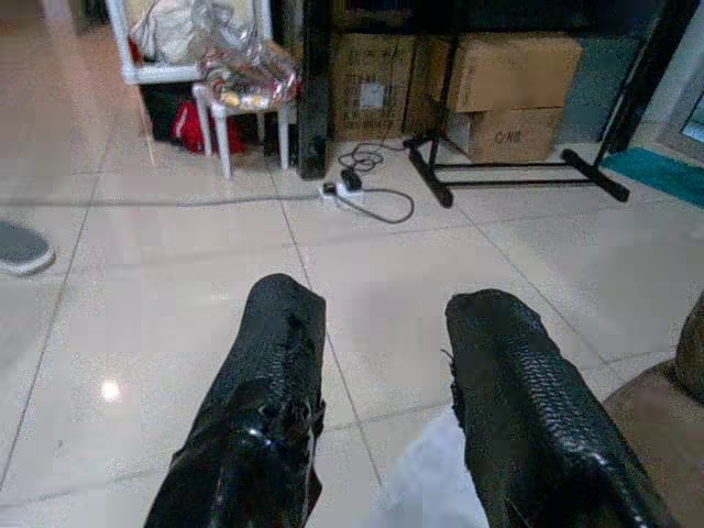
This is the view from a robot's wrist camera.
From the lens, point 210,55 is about 50.7 inches away.
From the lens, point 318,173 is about 59.0 inches away.
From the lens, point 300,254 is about 46.5 inches away.
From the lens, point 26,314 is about 38.8 inches away.
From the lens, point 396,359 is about 36.5 inches away.
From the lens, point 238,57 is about 49.0 inches away.
